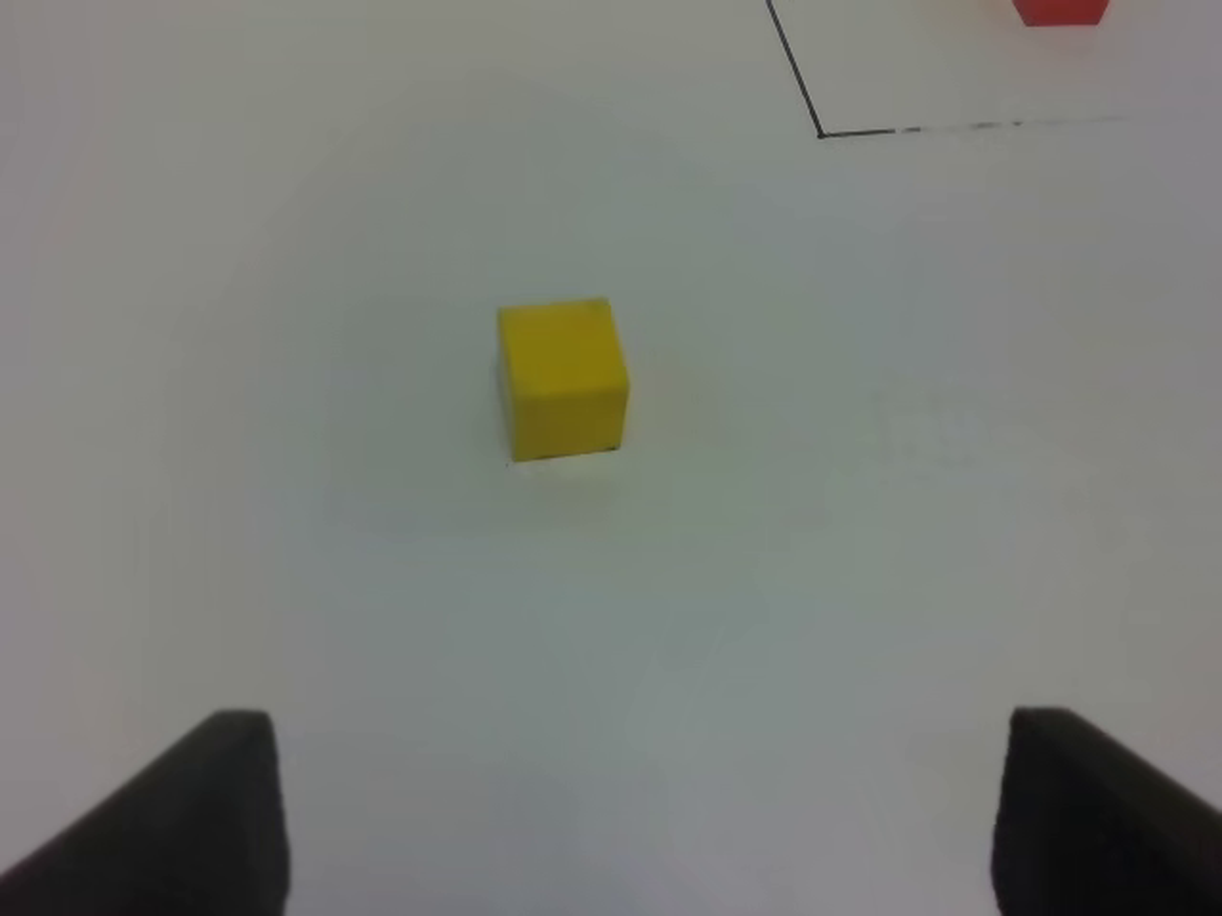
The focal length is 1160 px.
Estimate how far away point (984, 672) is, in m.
0.378
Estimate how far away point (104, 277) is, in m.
0.451
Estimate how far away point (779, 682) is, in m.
0.373
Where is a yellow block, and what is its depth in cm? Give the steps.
Location: (562, 361)
Endpoints: (557, 304), (573, 452)
Size in pixels = √((573 - 557)² + (452 - 304)²) = 149 px
Physical size ≈ 5.2 cm
Distance = focal length · physical size / size in pixels = 1160 · 5.2 / 149 = 40.5 cm
